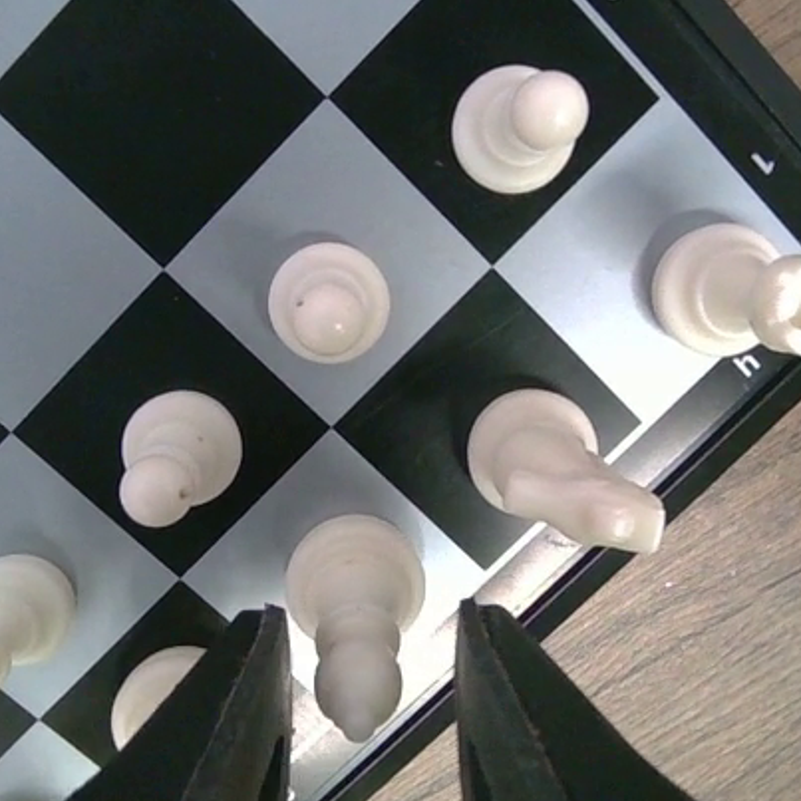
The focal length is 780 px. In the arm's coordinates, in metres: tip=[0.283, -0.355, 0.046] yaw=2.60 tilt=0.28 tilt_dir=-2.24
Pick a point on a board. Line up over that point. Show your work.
Board: pixel (40, 124)
Going straight down, the gripper lands at: (374, 652)
Offset right in the image ≈ -0.043 m
Offset up in the image ≈ 0.065 m
Image right, in the arm's axes = (cos(yaw), sin(yaw)) = (cos(2.60), sin(2.60)) = (-0.857, 0.516)
Image up, in the arm's axes = (-sin(yaw), cos(yaw)) = (-0.516, -0.857)
Move = offset right * image right + offset up * image up = -0.043 * (-0.857, 0.516) + 0.065 * (-0.516, -0.857) = (0.003, -0.078) m
Goal = tip + move = (0.283, -0.355) + (0.003, -0.078) = (0.286, -0.433) m
Distance to move = sqrt(0.003^2 + (-0.078)^2) = 0.078 m
Lined up before the move (within 0.02 m)? 0.078 >= 0.02, so no
